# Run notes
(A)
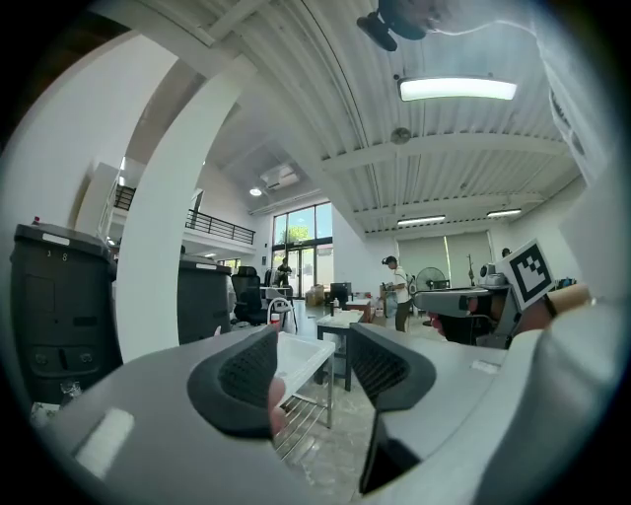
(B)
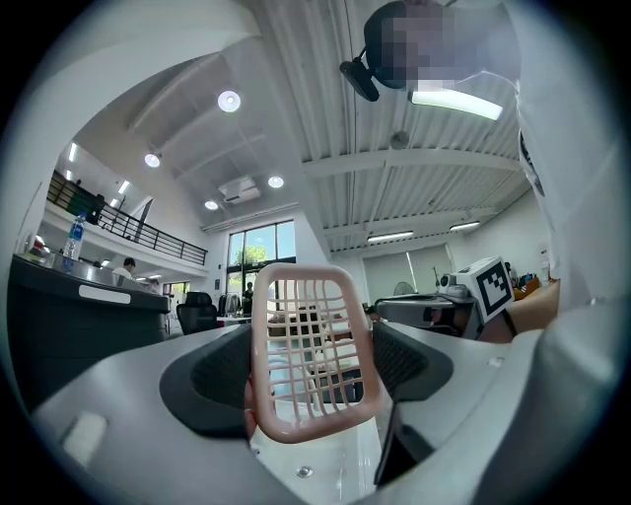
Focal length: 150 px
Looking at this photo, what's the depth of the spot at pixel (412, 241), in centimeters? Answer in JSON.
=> {"value_cm": 496}
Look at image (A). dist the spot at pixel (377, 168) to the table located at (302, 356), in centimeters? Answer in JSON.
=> {"value_cm": 254}
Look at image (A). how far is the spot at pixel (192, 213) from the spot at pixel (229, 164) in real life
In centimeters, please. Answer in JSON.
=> {"value_cm": 247}
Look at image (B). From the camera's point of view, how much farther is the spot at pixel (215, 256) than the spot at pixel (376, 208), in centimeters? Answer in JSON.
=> {"value_cm": 317}
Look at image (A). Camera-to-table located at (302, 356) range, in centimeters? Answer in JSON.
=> {"value_cm": 93}
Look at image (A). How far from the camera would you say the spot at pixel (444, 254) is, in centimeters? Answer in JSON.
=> {"value_cm": 413}
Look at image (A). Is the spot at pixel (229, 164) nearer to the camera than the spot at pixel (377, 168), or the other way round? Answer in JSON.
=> {"value": "spot at pixel (377, 168)"}
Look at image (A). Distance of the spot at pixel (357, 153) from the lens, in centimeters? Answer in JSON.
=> {"value_cm": 170}
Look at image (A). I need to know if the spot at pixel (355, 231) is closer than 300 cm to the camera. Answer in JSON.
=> {"value": false}
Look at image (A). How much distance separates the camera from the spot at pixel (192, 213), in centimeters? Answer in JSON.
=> {"value_cm": 487}
